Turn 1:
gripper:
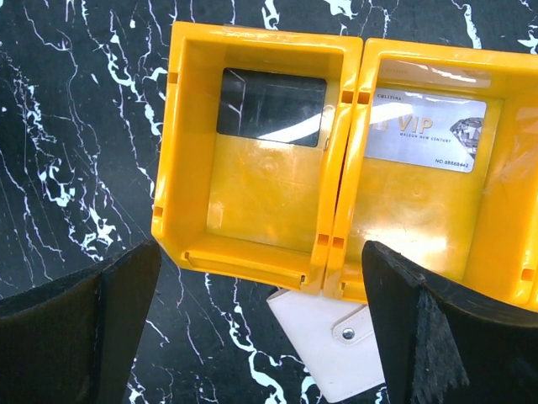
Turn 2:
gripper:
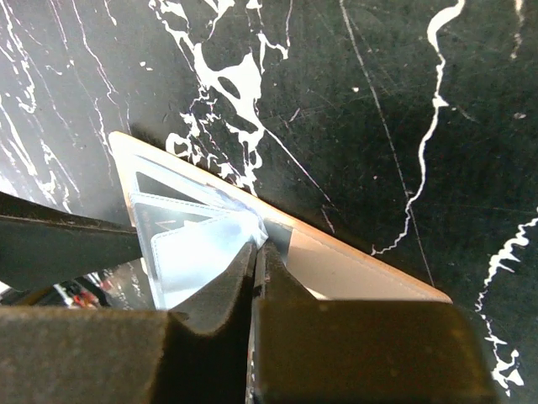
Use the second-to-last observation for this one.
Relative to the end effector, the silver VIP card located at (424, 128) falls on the right.
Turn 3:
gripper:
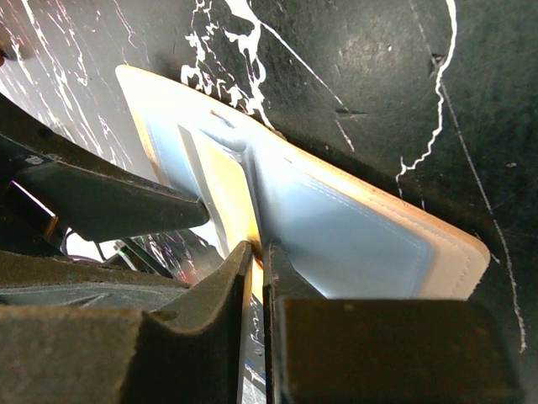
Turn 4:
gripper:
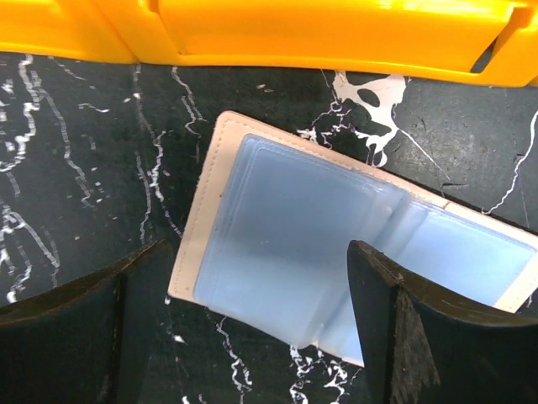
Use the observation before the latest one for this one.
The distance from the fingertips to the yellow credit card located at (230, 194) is one inch.
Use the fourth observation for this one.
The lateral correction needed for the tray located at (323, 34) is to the right.
